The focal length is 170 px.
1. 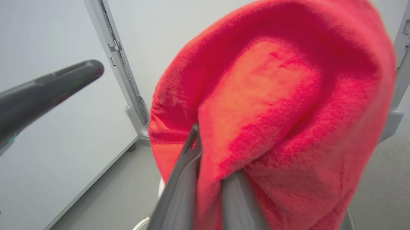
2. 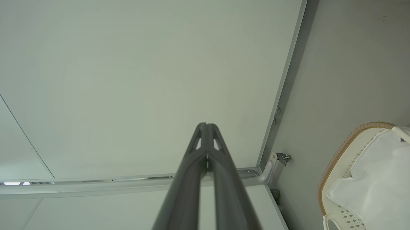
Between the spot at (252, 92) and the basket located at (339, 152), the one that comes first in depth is the basket located at (339, 152).
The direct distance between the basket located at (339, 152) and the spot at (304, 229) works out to 54 cm.
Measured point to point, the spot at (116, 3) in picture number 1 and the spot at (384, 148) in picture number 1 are 93 cm apart.
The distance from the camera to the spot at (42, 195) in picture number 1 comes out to 49 cm.
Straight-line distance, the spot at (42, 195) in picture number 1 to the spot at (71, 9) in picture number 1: 59 cm.
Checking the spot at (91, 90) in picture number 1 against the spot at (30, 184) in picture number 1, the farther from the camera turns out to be the spot at (91, 90) in picture number 1.
